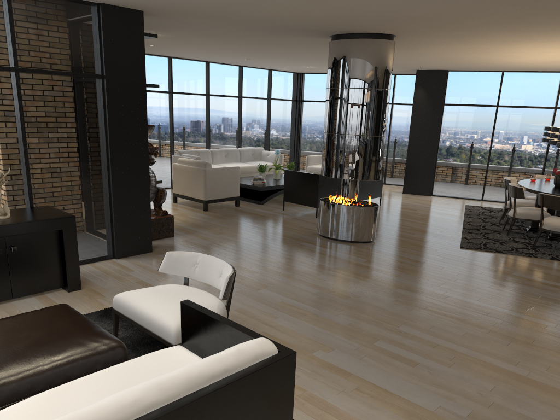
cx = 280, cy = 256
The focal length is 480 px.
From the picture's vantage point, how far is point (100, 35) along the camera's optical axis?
16.5 ft

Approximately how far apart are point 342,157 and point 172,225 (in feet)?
8.27

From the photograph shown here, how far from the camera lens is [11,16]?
14.5ft

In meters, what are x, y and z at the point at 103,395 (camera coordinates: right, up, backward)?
(-0.79, -0.62, -2.15)

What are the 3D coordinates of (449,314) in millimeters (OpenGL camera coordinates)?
(1590, -542, -4522)

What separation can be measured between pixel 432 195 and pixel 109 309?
878cm

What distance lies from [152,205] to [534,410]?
727 centimetres

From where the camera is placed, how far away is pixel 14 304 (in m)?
4.32

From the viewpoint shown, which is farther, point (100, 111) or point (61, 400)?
point (100, 111)

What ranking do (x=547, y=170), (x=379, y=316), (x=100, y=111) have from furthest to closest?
1. (x=547, y=170)
2. (x=100, y=111)
3. (x=379, y=316)

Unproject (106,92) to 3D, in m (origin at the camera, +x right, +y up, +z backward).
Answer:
(-1.85, 1.75, -5.16)

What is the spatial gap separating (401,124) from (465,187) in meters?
2.46

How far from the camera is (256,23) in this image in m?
5.75

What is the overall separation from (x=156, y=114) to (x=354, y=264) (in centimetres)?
632

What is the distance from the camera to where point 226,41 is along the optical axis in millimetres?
7357

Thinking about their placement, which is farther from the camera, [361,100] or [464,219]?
[464,219]

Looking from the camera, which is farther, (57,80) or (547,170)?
(547,170)

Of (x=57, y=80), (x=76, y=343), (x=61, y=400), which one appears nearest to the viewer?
(x=61, y=400)

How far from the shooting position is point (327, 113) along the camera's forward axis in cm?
665

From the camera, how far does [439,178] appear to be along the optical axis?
11103 mm

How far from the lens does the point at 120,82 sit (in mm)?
5247

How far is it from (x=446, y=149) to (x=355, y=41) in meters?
5.52

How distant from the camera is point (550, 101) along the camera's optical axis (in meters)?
9.89
